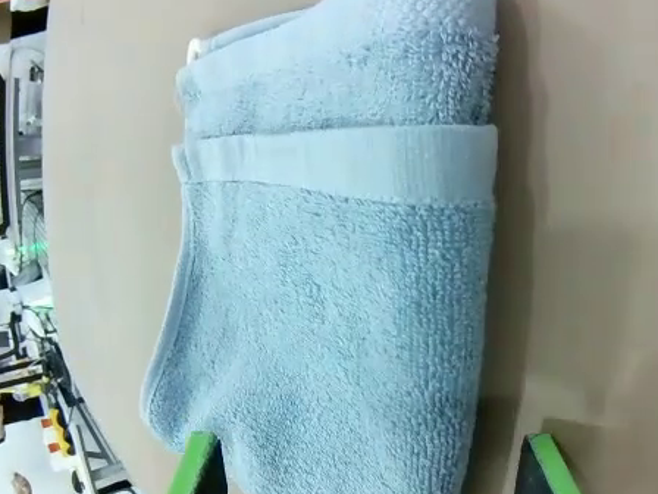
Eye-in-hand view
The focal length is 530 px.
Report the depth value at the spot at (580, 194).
11.9 centimeters.

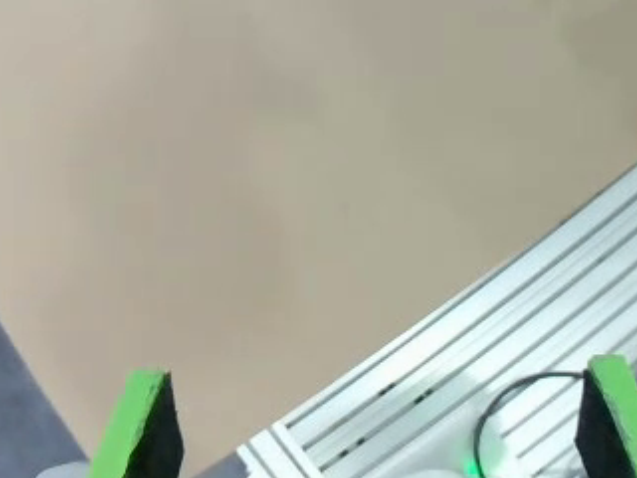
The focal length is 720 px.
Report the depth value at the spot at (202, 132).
63.7 centimeters.

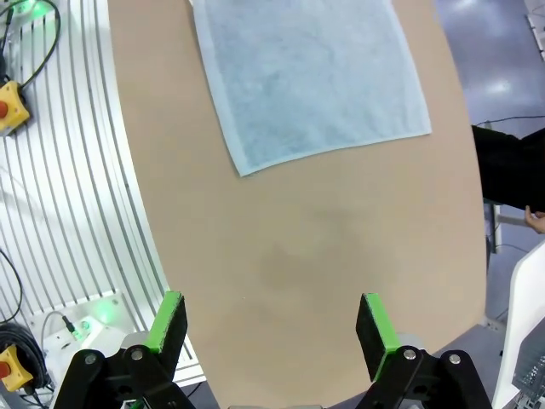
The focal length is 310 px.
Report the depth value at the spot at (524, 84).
176.7 centimeters.

